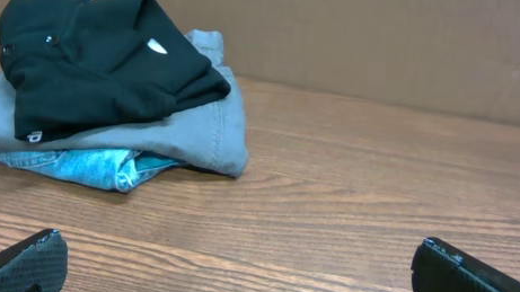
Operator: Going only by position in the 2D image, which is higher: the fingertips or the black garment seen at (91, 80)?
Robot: the black garment seen at (91, 80)
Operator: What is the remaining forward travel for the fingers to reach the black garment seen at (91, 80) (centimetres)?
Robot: 24.5
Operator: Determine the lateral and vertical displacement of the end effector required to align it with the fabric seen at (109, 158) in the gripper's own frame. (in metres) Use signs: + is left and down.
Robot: (0.117, 0.099)
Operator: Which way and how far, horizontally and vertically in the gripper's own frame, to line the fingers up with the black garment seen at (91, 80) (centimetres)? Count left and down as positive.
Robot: (13.8, 4.1)
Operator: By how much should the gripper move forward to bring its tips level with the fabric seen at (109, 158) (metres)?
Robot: 0.205
